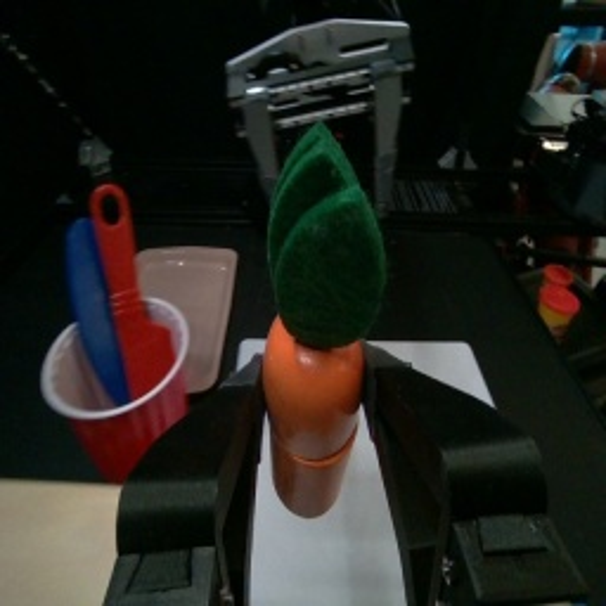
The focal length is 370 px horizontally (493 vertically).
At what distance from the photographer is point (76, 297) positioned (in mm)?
270

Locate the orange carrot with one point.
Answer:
(311, 415)

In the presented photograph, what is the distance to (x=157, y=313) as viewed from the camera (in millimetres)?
299

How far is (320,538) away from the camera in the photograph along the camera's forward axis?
0.942 ft

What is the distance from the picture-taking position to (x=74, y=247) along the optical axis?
0.906 ft

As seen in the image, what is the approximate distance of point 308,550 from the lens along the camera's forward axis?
11.10 inches

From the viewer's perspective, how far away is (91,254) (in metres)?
0.277

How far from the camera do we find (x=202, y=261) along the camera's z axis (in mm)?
508
